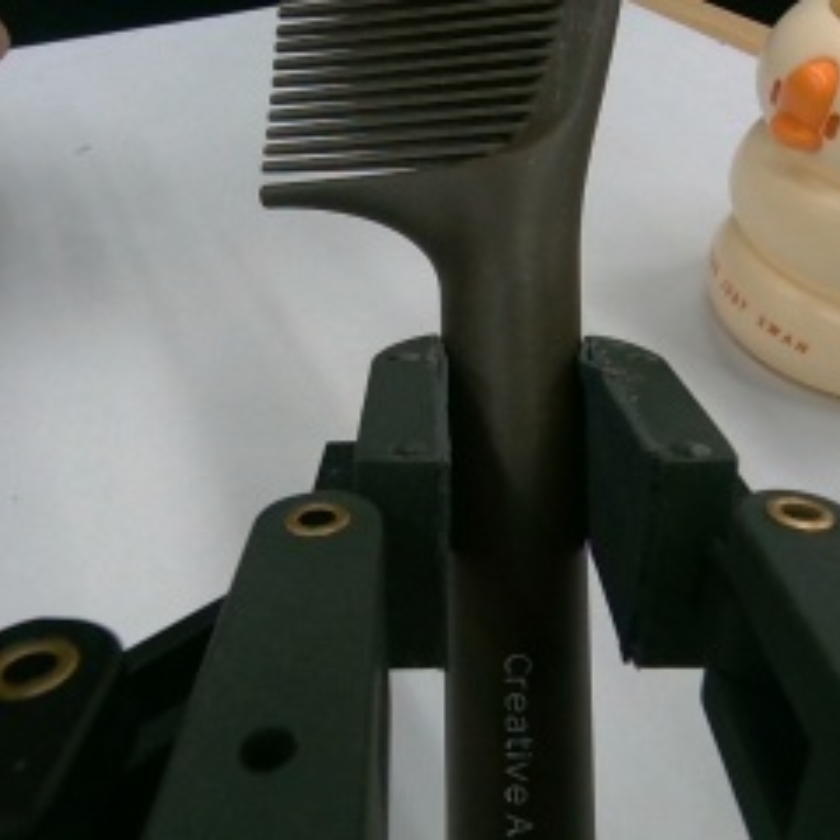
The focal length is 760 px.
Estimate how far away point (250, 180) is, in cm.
33.8
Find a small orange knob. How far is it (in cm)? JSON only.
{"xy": [806, 120], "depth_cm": 19.2}
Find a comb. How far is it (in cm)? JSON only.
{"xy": [435, 96], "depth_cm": 10.5}
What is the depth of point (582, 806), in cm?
9.8
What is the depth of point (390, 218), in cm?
10.5
